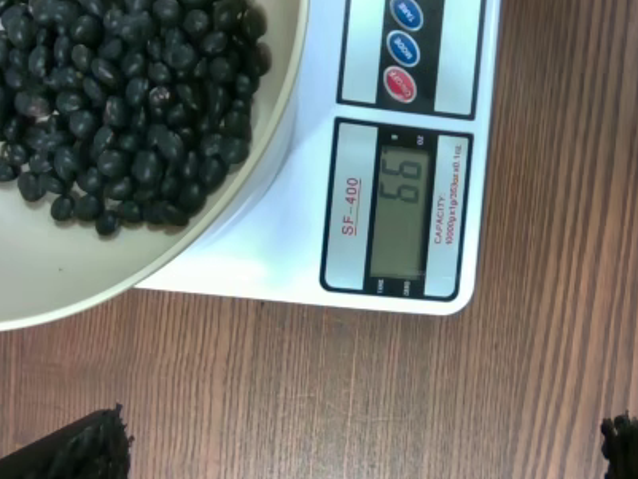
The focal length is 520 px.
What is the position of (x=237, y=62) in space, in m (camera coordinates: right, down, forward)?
(-0.027, -0.059, 0.181)

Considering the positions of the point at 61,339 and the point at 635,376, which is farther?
the point at 61,339

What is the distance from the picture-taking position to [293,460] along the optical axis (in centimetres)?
22.3

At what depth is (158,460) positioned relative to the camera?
0.23 meters

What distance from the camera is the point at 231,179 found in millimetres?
186

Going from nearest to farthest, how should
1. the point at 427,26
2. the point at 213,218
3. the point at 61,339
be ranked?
the point at 213,218, the point at 427,26, the point at 61,339

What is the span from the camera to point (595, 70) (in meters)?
0.21

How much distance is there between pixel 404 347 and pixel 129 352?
4.72 inches

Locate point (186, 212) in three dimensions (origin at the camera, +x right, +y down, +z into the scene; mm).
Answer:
(-45, -9, 186)

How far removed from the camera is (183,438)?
0.755 ft

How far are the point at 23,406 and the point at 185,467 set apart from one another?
0.08 meters

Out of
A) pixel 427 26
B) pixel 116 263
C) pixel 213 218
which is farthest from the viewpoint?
pixel 427 26

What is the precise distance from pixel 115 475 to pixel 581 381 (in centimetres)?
18.6

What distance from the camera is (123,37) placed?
0.18 metres

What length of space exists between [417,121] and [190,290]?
0.11 m

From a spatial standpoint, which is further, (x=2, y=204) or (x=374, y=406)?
(x=374, y=406)

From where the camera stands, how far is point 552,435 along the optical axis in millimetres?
207

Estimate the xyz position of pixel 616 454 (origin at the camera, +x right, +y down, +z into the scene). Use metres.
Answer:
(0.058, 0.042, 0.092)

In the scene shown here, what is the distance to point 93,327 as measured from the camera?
237 millimetres

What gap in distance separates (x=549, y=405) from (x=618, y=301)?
0.05 metres

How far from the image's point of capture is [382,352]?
0.22m

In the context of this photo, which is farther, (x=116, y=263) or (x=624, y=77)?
(x=624, y=77)
